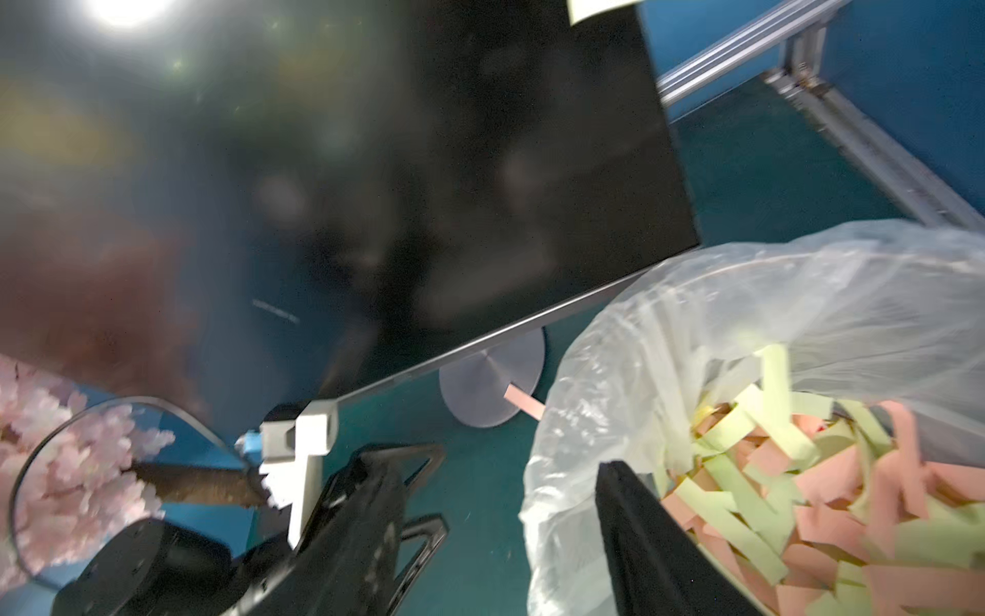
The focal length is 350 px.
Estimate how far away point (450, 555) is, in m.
0.470
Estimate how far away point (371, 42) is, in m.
0.163
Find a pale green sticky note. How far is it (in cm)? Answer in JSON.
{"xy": [736, 533], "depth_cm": 25.7}
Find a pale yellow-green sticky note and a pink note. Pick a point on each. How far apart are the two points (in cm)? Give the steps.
Pale yellow-green sticky note: at (812, 405), depth ~ 26.5 cm
Pink note: at (829, 482), depth ~ 24.4 cm
Difference in the image plane ~ 4.5 cm
Depth difference = 26.5 - 24.4 = 2.1 cm
Distance = sqrt(difference in the image plane**2 + depth difference**2) = sqrt(4.5**2 + 2.1**2) = 5.0 cm
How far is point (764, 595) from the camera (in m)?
0.238
